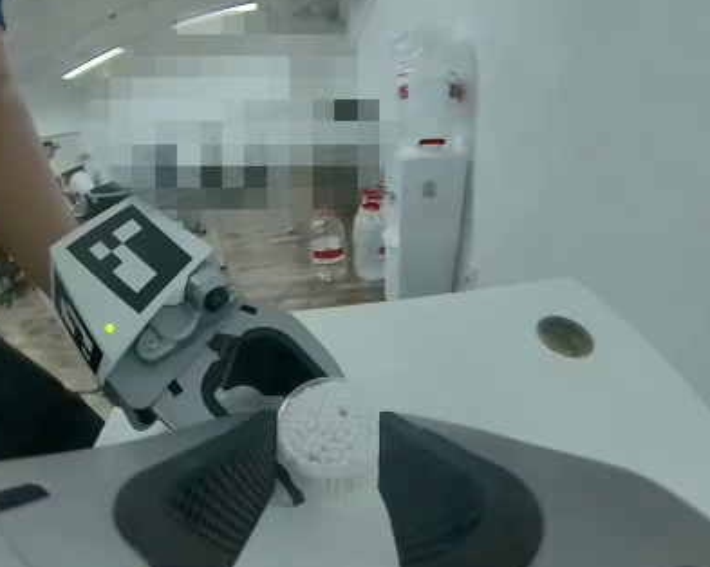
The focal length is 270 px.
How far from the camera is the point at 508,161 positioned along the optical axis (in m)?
0.775

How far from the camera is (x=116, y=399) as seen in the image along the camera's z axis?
0.402 feet

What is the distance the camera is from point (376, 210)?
163.7 cm

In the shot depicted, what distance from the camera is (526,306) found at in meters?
0.325

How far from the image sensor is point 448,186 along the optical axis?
1052 mm

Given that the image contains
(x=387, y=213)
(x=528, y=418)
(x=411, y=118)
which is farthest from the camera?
(x=387, y=213)

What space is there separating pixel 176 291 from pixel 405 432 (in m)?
0.133

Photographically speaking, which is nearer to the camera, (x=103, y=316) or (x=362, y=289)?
(x=103, y=316)

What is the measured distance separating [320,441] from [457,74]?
1.206 m

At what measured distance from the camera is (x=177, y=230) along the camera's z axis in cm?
14.4

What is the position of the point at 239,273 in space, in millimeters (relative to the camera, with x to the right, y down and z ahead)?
(-1002, -85, 2227)

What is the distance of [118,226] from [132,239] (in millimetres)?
11

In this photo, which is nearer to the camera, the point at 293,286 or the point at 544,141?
the point at 544,141

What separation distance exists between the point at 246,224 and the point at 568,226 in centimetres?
328.8

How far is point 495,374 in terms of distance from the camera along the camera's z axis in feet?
0.803

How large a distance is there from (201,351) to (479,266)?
3.654 ft

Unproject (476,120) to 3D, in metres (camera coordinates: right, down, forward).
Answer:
(0.466, -0.608, 0.902)

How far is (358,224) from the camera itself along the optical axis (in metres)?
1.720

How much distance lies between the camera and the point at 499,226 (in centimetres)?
89.8

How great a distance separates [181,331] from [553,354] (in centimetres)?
33.4

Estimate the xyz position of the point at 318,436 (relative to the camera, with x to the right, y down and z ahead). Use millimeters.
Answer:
(-17, 78, 128)

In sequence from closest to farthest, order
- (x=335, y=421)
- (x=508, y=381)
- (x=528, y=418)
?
(x=335, y=421), (x=528, y=418), (x=508, y=381)

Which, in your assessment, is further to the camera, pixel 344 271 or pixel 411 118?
pixel 344 271
